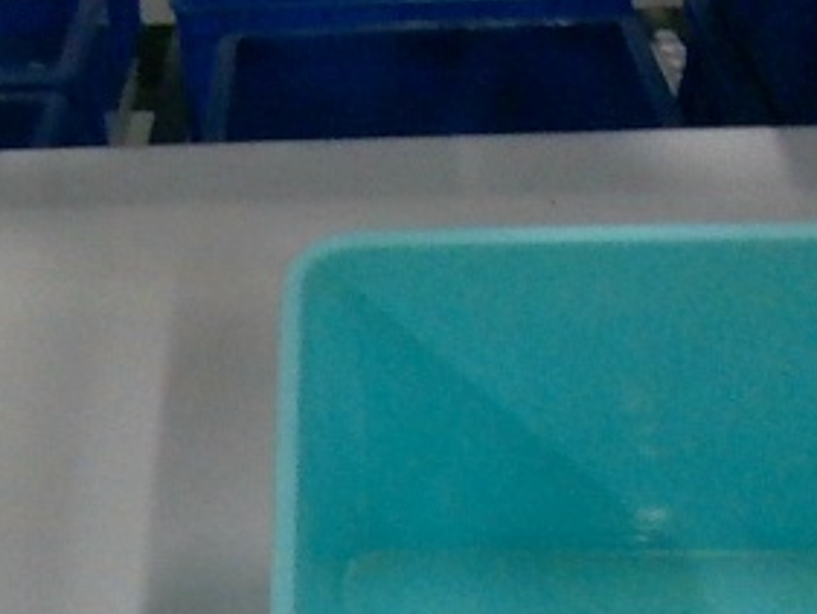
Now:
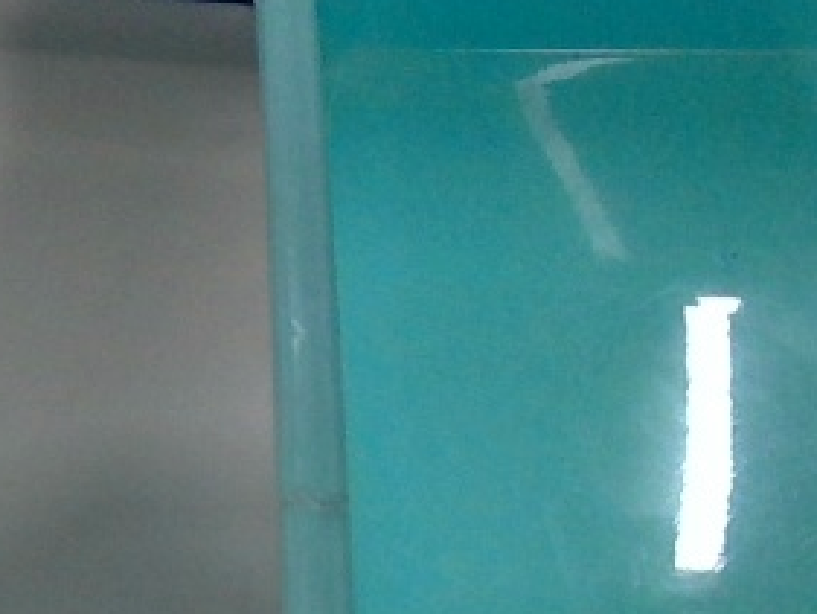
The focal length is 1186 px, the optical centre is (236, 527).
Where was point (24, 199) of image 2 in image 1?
[92, 344]
